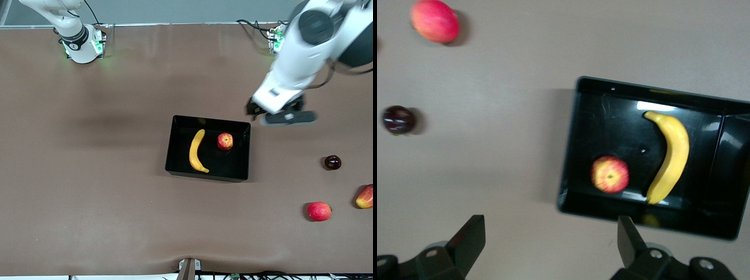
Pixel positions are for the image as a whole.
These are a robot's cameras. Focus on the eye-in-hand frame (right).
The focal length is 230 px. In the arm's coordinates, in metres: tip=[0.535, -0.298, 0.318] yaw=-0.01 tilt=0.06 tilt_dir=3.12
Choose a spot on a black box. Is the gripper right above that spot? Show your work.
Black box: pixel (580, 145)
Going straight down, the gripper lands at: (569, 159)
Offset right in the picture ≈ 0.025 m
Offset up in the picture ≈ 0.027 m
Picture right, in the arm's axes = (cos(yaw), sin(yaw)) = (cos(-0.01), sin(-0.01)) = (1.000, -0.010)
Picture up, in the arm's axes = (-sin(yaw), cos(yaw)) = (0.010, 1.000)
Move = offset right × picture right + offset up × picture up = 0.025 × (1.000, -0.010) + 0.027 × (0.010, 1.000) = (0.025, 0.027) m
Goal = tip + move = (0.535, -0.298) + (0.025, 0.027) = (0.560, -0.271) m
Length of the move = √(0.025² + 0.027²) = 0.037 m
Lined up (within 0.02 m)? 0.037 ≥ 0.02, so no
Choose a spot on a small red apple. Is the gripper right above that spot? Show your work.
Small red apple: pixel (610, 173)
Going straight down, the gripper lands at: (569, 159)
Offset right in the picture ≈ 0.078 m
Offset up in the picture ≈ -0.021 m
Picture right, in the arm's axes = (cos(yaw), sin(yaw)) = (cos(-0.01), sin(-0.01)) = (1.000, -0.010)
Picture up, in the arm's axes = (-sin(yaw), cos(yaw)) = (0.010, 1.000)
Move = offset right × picture right + offset up × picture up = 0.078 × (1.000, -0.010) + (-0.021) × (0.010, 1.000) = (0.078, -0.022) m
Goal = tip + move = (0.535, -0.298) + (0.078, -0.022) = (0.613, -0.320) m
Length of the move = √(0.078² + (-0.022)²) = 0.081 m
Lined up (within 0.02 m)? 0.081 ≥ 0.02, so no
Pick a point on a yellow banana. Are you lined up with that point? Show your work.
Yellow banana: pixel (670, 157)
Going straight down, the gripper lands at: (569, 159)
Offset right in the picture ≈ 0.200 m
Offset up in the picture ≈ 0.004 m
Picture right, in the arm's axes = (cos(yaw), sin(yaw)) = (cos(-0.01), sin(-0.01)) = (1.000, -0.010)
Picture up, in the arm's axes = (-sin(yaw), cos(yaw)) = (0.010, 1.000)
Move = offset right × picture right + offset up × picture up = 0.200 × (1.000, -0.010) + 0.004 × (0.010, 1.000) = (0.200, 0.002) m
Goal = tip + move = (0.535, -0.298) + (0.200, 0.002) = (0.735, -0.296) m
Length of the move = √(0.200² + 0.002²) = 0.200 m
Lined up (within 0.02 m)? 0.200 ≥ 0.02, so no
